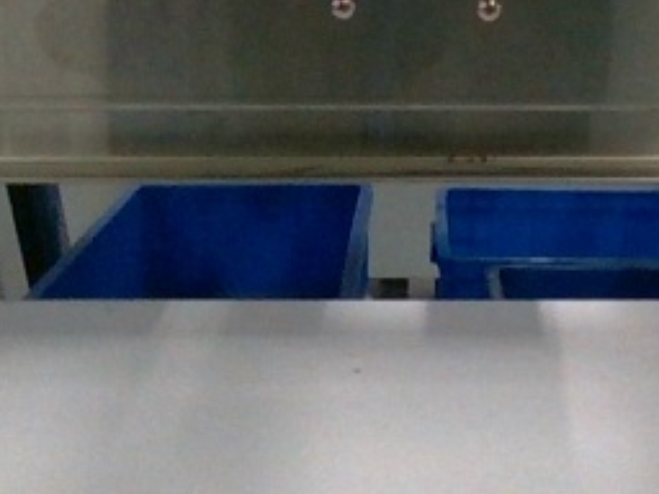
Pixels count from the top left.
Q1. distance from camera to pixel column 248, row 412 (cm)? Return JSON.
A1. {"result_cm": 44.7}

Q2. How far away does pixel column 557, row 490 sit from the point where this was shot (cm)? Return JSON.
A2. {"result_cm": 39.2}

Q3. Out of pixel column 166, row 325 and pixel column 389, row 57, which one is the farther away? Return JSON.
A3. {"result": "pixel column 166, row 325"}

